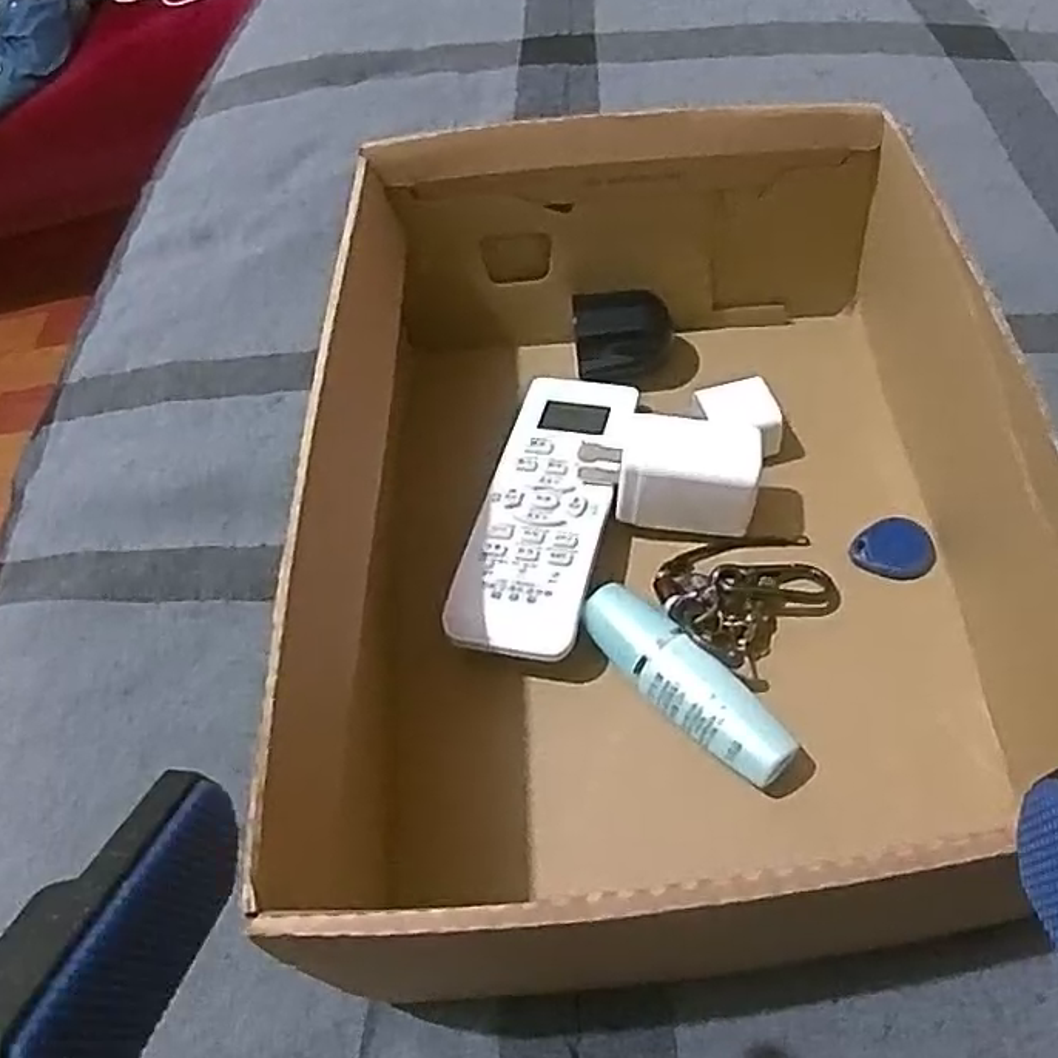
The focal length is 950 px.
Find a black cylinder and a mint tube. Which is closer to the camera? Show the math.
Black cylinder: pixel (625, 332), depth ~ 39.6 cm
Mint tube: pixel (691, 707), depth ~ 30.4 cm
Depths: 30.4 < 39.6
Closer: mint tube
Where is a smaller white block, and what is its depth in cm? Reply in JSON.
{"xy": [741, 409], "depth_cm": 37.4}
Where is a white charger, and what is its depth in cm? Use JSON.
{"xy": [691, 475], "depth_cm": 33.7}
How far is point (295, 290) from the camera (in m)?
0.470
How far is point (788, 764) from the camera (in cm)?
30.0
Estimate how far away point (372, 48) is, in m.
0.635
